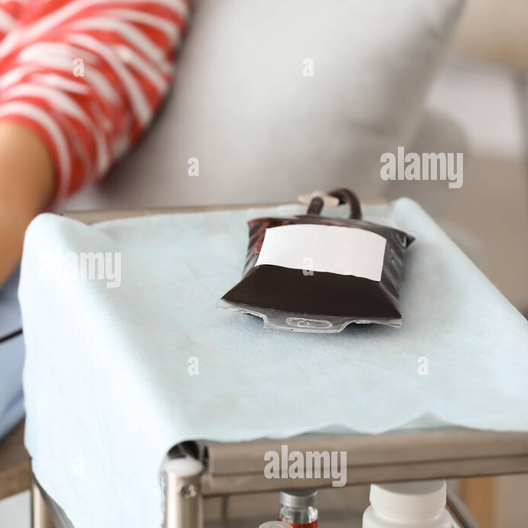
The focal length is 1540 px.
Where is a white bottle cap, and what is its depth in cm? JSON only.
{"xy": [409, 497], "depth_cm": 98.0}
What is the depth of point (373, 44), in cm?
144.5
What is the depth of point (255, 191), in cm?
148.5
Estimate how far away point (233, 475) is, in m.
0.86
